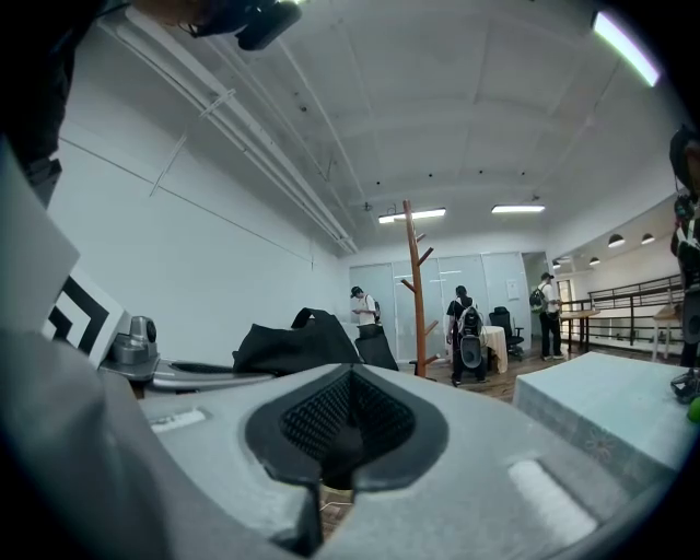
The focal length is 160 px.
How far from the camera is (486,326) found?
9.164 ft

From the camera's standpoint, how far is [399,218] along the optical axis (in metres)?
2.69

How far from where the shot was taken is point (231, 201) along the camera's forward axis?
1.44 metres

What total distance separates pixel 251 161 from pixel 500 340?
4.52m

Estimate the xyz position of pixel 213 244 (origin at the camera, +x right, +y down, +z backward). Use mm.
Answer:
(-1289, -347, -1261)

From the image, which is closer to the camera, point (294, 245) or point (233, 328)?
point (233, 328)

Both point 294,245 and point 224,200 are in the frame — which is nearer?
point 224,200

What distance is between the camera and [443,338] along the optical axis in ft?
10.57

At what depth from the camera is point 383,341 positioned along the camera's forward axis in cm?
191.8

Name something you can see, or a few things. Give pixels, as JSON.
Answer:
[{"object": "cap", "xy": [292, 343]}]

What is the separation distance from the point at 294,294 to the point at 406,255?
8.728ft

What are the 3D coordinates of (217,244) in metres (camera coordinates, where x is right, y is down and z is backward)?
(-1.278, -0.352, -1.293)

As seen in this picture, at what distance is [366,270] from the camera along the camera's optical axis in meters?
3.95

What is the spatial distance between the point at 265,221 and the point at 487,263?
4438mm

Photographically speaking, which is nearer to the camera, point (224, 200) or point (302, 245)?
point (224, 200)

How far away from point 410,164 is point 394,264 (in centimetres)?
212.3

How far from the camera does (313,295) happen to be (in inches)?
109.31

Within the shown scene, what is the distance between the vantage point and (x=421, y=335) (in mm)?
572
